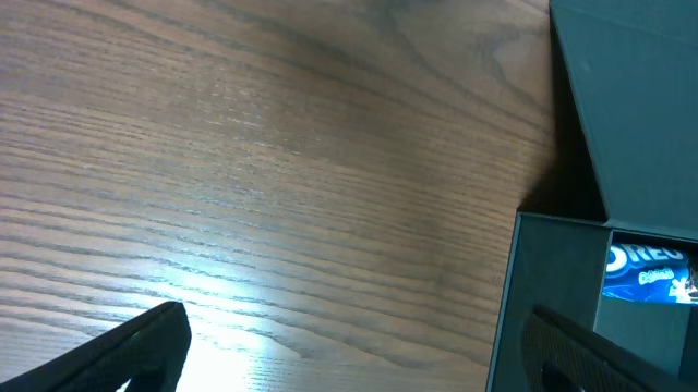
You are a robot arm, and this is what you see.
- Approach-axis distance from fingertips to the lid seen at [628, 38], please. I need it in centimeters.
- 24.7 cm
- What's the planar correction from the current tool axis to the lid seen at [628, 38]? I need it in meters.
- right 0.229 m, up 0.062 m
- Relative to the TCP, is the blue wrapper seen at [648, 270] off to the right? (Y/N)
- Y
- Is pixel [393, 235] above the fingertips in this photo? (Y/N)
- Y
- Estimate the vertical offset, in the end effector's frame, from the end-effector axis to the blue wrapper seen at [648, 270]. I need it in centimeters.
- down 9.1 cm
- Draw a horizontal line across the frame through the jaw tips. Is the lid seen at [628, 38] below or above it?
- above
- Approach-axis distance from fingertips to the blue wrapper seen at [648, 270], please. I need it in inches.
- 5.4 in
